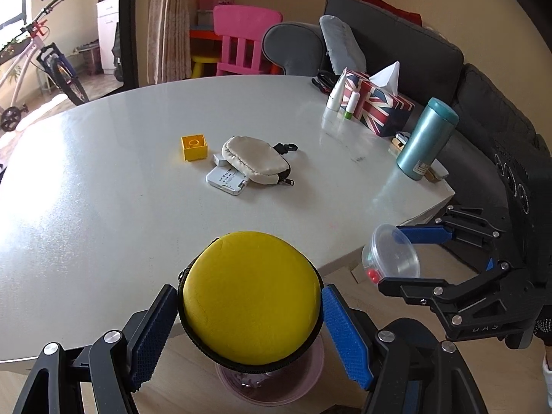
Measured from the camera, the yellow toy brick near (193,147) is 29 centimetres away.
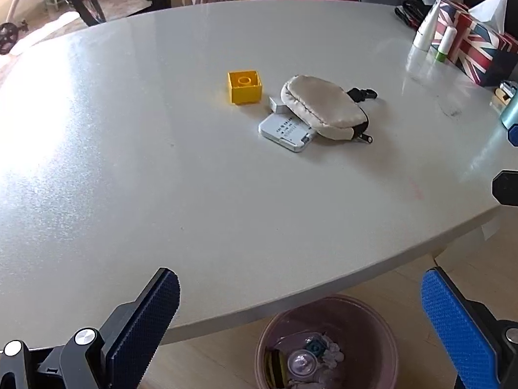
Measured from the camera, the pink waste bin near (327,361) is 53 centimetres away.
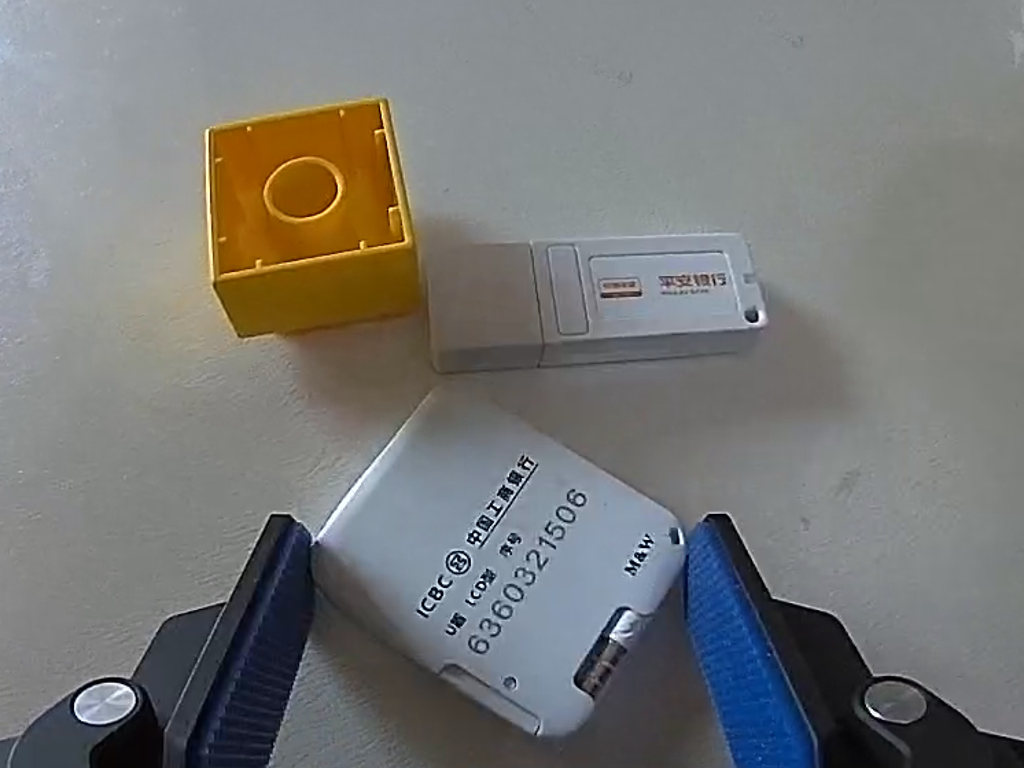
Measured from the camera, the pale grey card near (512,584) is 12 centimetres away.
